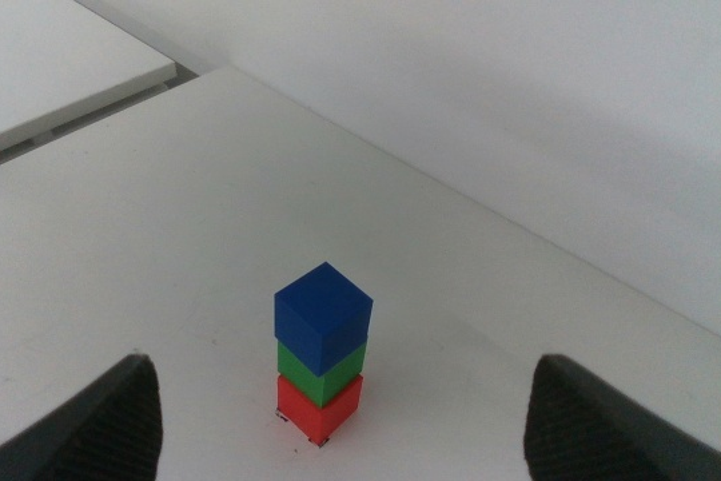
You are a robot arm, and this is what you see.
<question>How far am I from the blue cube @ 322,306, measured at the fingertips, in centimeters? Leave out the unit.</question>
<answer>29.3</answer>
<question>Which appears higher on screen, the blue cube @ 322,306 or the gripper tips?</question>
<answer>the blue cube @ 322,306</answer>
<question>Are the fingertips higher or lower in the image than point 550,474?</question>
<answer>higher</answer>
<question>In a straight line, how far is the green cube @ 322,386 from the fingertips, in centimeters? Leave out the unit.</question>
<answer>33.4</answer>
